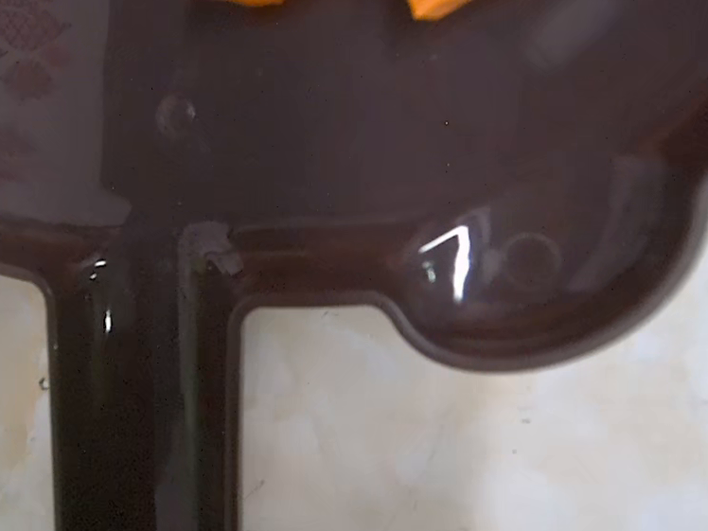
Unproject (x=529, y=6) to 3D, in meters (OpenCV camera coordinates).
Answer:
(0.020, -0.029, 0.081)

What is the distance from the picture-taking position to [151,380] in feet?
0.278

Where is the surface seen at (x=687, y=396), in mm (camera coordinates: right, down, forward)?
(58, 22, 132)

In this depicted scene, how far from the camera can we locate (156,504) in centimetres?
8.8

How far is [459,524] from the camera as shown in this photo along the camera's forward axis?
0.143 m

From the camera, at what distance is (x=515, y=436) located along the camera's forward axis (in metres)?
0.139

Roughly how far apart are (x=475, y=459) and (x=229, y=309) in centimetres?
7.8

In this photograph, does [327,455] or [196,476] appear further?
[327,455]

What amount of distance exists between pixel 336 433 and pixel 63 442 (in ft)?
0.237

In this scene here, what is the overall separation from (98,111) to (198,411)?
4.3 centimetres

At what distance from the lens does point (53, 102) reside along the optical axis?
8.9 cm

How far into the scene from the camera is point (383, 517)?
0.147 m

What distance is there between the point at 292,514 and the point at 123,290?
0.086 m

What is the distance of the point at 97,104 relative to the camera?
0.088m

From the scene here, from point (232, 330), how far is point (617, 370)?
0.083m

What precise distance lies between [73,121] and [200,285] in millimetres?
32

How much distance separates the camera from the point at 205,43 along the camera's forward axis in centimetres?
8.5

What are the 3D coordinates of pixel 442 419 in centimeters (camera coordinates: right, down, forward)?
(1.7, 3.0, 14.2)

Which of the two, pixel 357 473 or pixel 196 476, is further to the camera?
pixel 357 473

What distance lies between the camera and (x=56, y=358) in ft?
0.276
